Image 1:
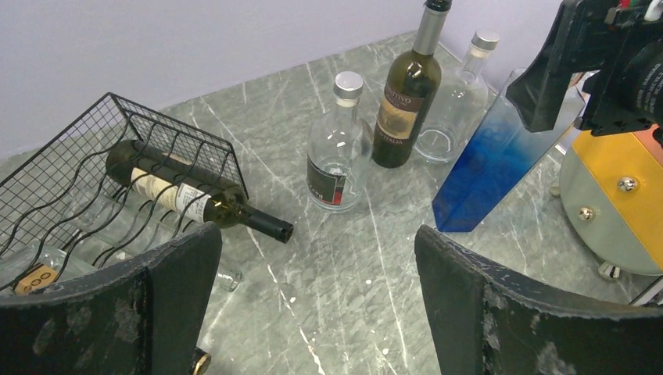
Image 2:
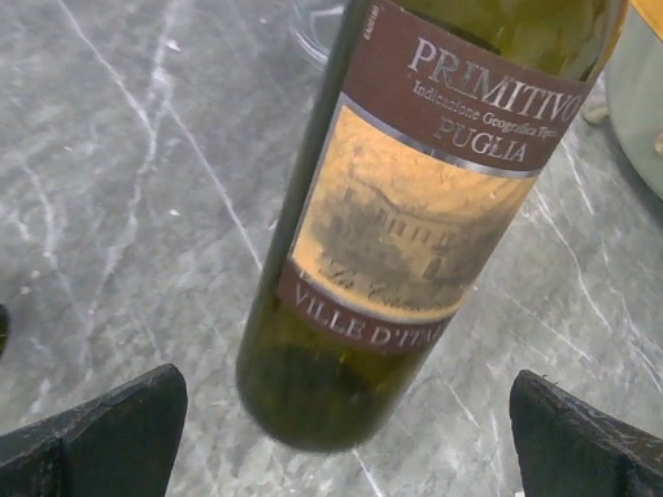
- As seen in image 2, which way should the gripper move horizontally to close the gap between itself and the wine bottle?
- Right
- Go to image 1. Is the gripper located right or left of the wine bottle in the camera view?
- Right
